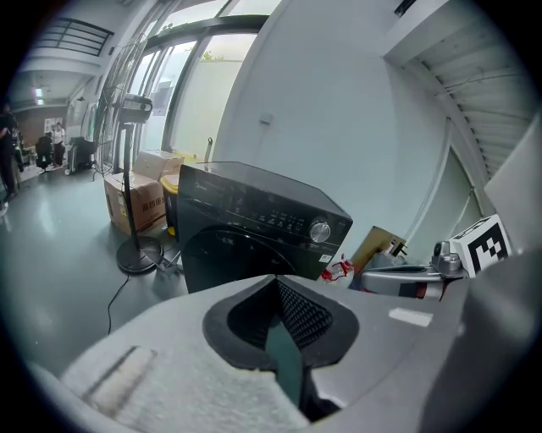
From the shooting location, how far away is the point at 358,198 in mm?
1008

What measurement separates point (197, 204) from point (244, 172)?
204 mm

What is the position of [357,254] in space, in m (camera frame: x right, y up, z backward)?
(0.939, -0.452, -1.225)

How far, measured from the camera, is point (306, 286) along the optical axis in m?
0.086

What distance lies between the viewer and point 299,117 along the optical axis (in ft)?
2.733

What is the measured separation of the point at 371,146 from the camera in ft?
2.735

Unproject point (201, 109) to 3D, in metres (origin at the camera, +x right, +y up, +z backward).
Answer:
(-0.763, 1.136, -1.049)

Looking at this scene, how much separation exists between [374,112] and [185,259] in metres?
1.653

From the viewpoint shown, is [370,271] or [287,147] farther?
[287,147]

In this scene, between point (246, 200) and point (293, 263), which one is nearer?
point (246, 200)

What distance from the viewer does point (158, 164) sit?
914mm

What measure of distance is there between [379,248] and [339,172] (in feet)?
3.286

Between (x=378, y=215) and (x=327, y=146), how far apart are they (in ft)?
2.754

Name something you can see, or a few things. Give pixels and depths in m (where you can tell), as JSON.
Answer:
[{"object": "round door", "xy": [223, 253]}, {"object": "control knob", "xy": [320, 230], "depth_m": 0.347}]

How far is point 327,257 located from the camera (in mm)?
400

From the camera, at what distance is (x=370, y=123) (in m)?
0.761

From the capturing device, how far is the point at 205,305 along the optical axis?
0.054 m

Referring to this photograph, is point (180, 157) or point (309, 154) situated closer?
point (309, 154)
